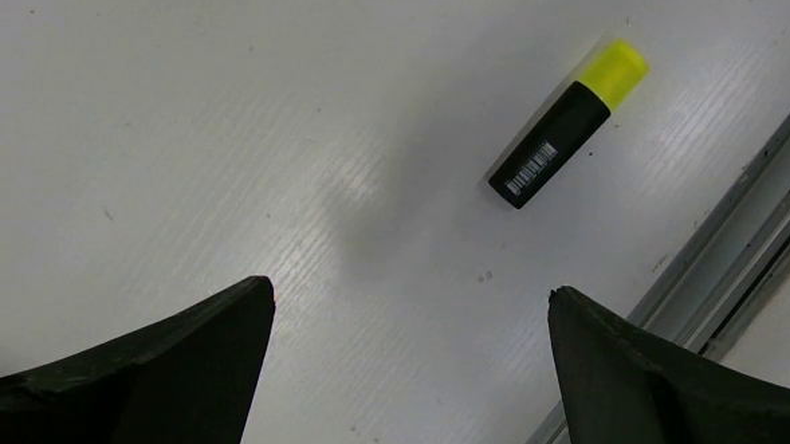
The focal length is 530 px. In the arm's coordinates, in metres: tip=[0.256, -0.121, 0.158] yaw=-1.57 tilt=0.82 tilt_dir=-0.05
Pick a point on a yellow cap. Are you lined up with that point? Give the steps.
Yellow cap: at (618, 70)
Going straight down, the gripper lands at: (405, 248)
Error right in the image ~ 0.115 m
Error up in the image ~ 0.097 m
Image right, in the arm's axes = (cos(yaw), sin(yaw)) = (cos(-1.57), sin(-1.57)) = (0.001, -1.000)
Image up, in the arm's axes = (-sin(yaw), cos(yaw)) = (1.000, 0.001)
Move = error right * image right + error up * image up = 0.115 * (0.001, -1.000) + 0.097 * (1.000, 0.001) = (0.097, -0.115) m
Target = tip + move = (0.256, -0.121) + (0.097, -0.115) = (0.353, -0.236) m
Distance to move = sqrt(0.097**2 + (-0.115)**2) = 0.150 m
Lined up (within 0.02 m)? 0.150 >= 0.02, so no
